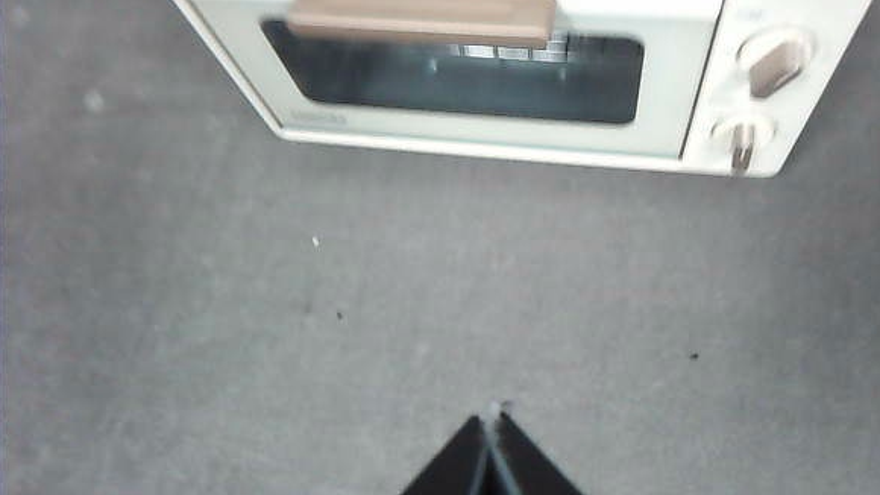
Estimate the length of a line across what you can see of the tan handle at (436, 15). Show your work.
True span ≈ 13.0 cm
Edge pixels: (290, 9), (553, 21)
Span in pixels = √((553 − 290)² + (21 − 9)²) = 263 px
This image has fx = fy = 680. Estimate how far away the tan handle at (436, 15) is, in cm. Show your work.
Depth = focal length × true span / span in pixels = 680 × 13.0 / 263 = 33.6 cm
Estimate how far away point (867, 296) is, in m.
0.451
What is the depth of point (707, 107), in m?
0.396
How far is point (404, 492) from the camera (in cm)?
9.7
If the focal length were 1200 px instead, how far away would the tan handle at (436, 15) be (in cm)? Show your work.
Depth = focal length × true span / span in pixels = 1200 × 13.0 / 263 = 59.3 cm
